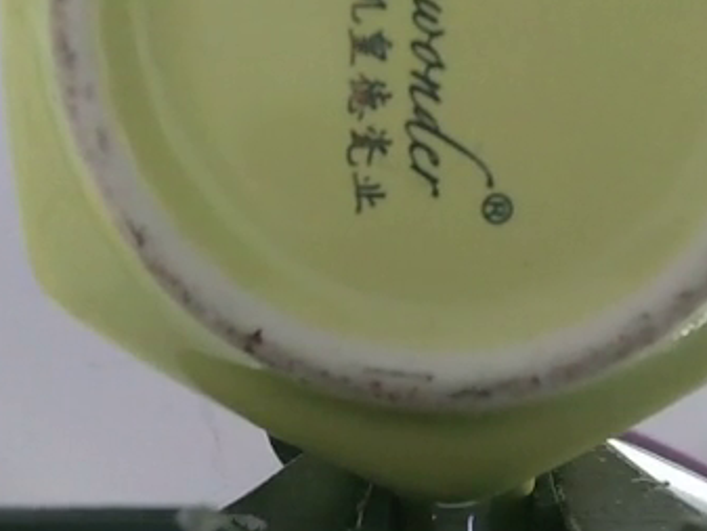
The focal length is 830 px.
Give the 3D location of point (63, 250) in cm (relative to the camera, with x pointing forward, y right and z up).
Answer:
(8.0, -2.6, 0.1)

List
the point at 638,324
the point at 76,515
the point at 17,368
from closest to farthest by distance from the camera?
the point at 76,515 < the point at 638,324 < the point at 17,368

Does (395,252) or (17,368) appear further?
(17,368)

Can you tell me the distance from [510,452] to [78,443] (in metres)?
0.585

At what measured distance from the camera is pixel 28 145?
0.080 metres

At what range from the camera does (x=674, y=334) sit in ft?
0.237

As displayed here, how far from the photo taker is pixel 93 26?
0.244 ft

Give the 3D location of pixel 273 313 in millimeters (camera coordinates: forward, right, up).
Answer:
(72, -7, -4)

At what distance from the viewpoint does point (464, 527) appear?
0.097 meters

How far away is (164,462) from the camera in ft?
2.030

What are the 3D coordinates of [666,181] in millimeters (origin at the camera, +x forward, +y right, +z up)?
(71, 28, 8)

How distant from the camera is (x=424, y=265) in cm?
7.3

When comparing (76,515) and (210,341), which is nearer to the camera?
(76,515)

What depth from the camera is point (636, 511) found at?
0.075 metres

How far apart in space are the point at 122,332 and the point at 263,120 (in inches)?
0.94

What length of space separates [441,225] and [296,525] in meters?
0.030

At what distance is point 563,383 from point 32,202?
5.1cm

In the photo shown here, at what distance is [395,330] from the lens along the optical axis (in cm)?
7.2

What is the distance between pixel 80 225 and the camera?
0.258 feet

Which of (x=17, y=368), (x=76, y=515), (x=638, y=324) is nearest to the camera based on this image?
(x=76, y=515)

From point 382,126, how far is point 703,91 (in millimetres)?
29

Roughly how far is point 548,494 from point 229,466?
560mm

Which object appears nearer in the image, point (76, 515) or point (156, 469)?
point (76, 515)
